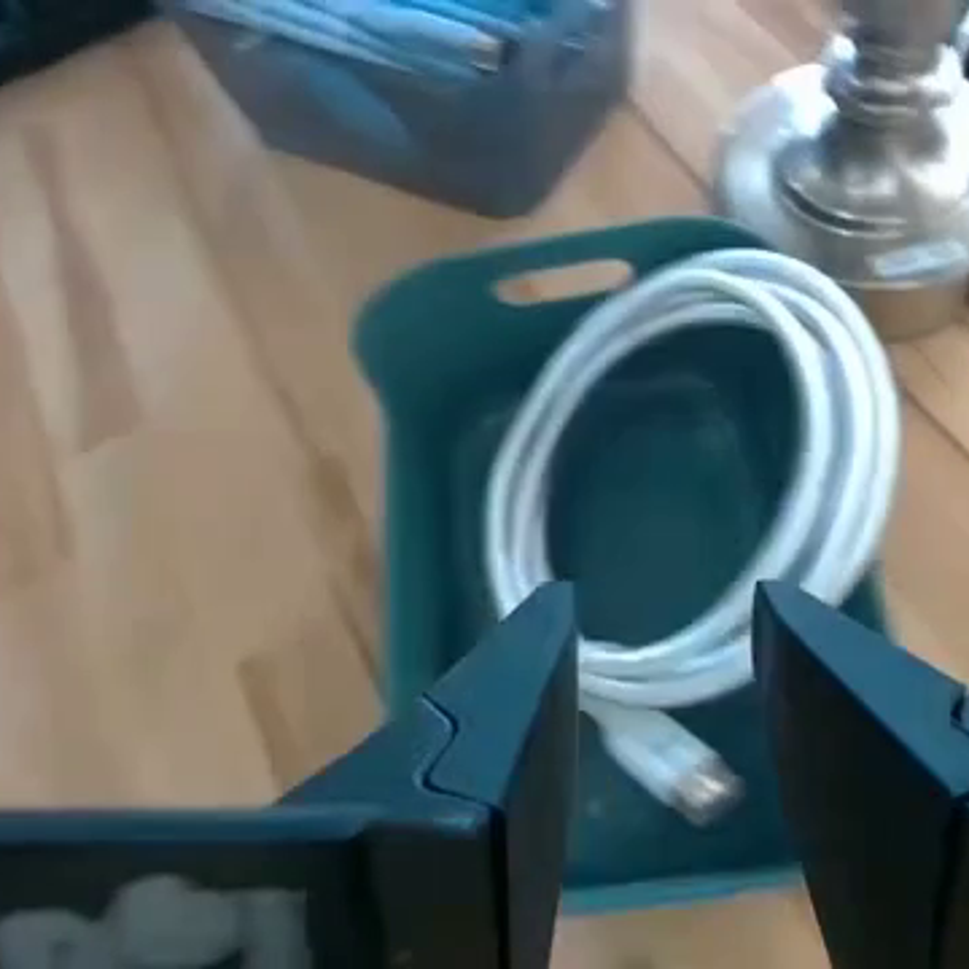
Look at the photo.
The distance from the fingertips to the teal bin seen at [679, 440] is 9.1 inches.
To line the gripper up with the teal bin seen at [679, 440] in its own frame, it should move 0.8 inches right and 1.9 inches down.
